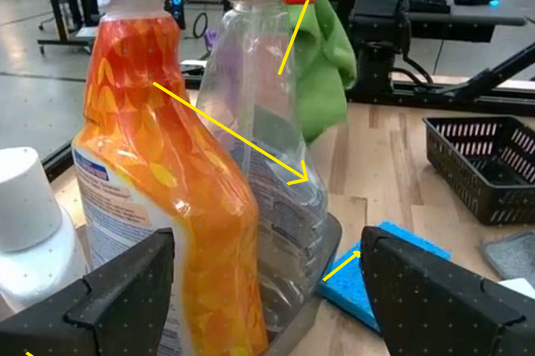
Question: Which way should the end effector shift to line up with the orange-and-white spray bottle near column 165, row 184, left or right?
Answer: Left.

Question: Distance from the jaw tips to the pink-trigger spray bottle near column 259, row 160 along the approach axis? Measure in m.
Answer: About 0.116 m.

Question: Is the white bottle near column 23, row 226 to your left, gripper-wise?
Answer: Yes.

